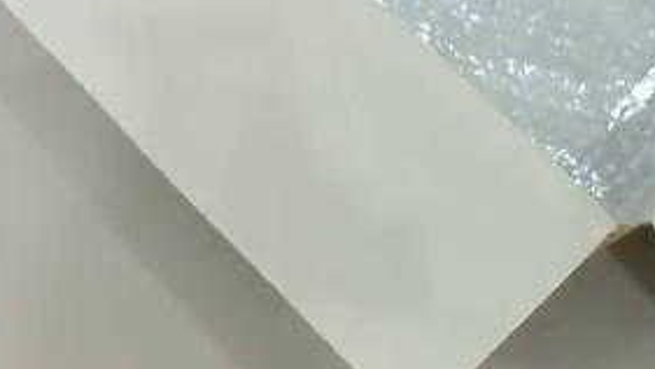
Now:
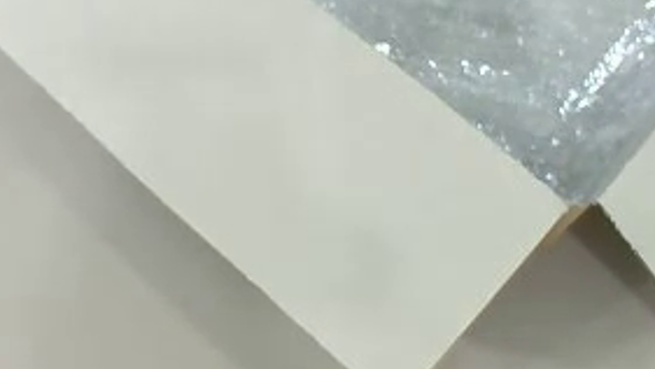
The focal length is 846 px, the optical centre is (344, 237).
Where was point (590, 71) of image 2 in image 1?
[640, 79]
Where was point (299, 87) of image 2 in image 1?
[333, 74]
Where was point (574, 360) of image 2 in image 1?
out of view
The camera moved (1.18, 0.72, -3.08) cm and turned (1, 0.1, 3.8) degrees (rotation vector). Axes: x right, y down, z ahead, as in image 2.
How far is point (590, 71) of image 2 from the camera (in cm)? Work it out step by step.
In image 1: (640, 79)
Lens distortion: too large to triangulate
Depth by eye: about 46.5 cm
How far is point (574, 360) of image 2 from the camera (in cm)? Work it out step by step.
In image 1: out of view, so can't triangulate
Depth by eye: about 45.1 cm
